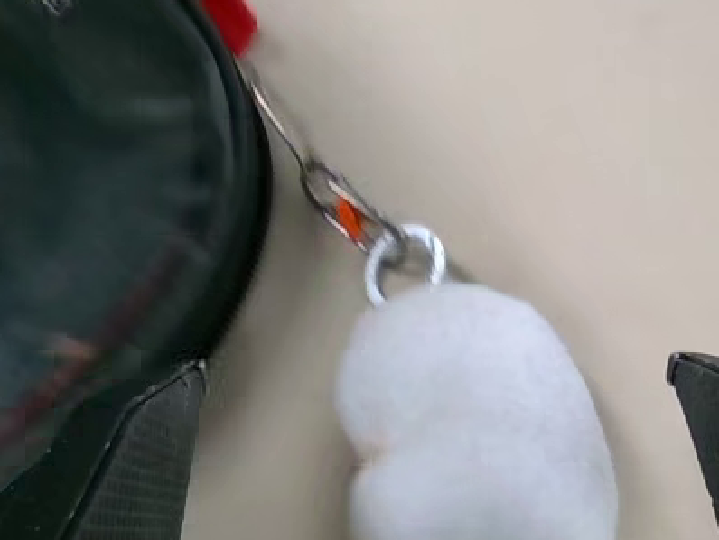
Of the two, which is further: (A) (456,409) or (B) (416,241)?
(B) (416,241)

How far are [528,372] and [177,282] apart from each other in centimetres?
7.3

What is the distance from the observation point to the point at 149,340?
14.0 centimetres

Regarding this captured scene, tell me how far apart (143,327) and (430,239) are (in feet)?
0.24

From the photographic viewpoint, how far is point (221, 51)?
6.70 inches

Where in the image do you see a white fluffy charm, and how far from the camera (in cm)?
[477,459], 12.0 cm

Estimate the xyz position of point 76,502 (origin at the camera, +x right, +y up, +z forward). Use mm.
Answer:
(-26, -21, 64)

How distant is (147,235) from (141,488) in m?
0.09

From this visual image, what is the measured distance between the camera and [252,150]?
0.537 ft

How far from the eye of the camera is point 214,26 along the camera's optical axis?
0.17 metres

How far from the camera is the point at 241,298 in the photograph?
0.503 feet

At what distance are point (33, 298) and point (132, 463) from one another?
8.5 centimetres

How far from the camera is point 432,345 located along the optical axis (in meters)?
0.14

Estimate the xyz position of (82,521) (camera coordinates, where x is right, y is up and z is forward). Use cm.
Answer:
(-2.5, -2.3, 6.2)

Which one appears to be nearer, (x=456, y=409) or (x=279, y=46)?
(x=456, y=409)

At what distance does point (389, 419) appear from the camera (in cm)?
13.0

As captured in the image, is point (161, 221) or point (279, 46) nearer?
point (161, 221)

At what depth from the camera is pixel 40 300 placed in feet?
0.48
